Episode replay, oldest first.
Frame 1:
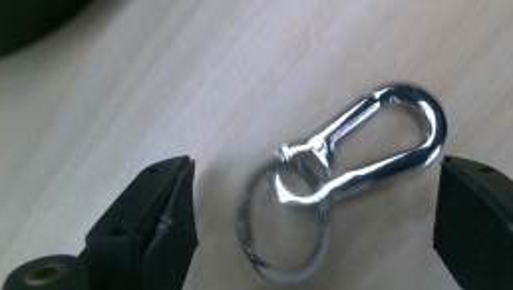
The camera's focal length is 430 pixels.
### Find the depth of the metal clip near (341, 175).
The z-distance from the camera to the metal clip near (341, 175) is 11.7 cm.

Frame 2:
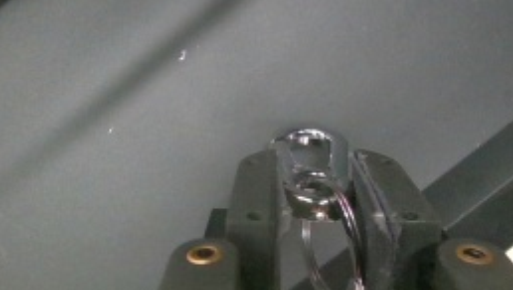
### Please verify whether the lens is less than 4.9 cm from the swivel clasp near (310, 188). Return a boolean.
false

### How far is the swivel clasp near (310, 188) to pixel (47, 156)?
A straight line from the swivel clasp near (310, 188) to pixel (47, 156) would be 8.9 cm long.

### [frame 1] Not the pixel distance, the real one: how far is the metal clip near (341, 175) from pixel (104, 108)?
A straight line from the metal clip near (341, 175) to pixel (104, 108) would be 6.7 cm long.

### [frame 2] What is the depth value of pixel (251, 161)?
The camera is separated from pixel (251, 161) by 10.5 cm.

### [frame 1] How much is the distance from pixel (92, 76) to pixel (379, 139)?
The actual distance between pixel (92, 76) and pixel (379, 139) is close to 8.1 cm.

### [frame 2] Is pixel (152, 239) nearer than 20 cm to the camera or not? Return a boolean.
true

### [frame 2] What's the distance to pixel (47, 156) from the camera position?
The z-distance from the camera to pixel (47, 156) is 14.0 cm.

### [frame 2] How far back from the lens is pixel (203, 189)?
The range from the camera to pixel (203, 189) is 14.3 cm.

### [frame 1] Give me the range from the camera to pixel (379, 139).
Pixel (379, 139) has a depth from the camera of 11.7 cm.

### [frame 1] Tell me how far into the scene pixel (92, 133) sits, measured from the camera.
The camera's distance to pixel (92, 133) comes out to 12.0 cm.

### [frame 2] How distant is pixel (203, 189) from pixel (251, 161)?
In the real scene, pixel (251, 161) and pixel (203, 189) are separated by 4.2 cm, point to point.

